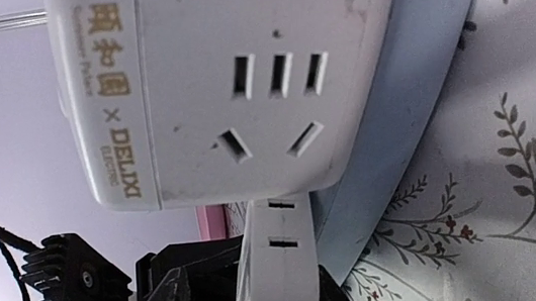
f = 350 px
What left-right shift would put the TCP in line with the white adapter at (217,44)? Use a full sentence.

For the fingers to line up with the white adapter at (217,44), the hand should shift 0.5 centimeters to the left.

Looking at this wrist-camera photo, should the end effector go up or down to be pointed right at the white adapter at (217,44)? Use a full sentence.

In the camera picture, the jaws need to travel toward the white adapter at (217,44) by going up.

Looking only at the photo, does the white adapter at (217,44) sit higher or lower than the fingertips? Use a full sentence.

The white adapter at (217,44) is higher in the photo.

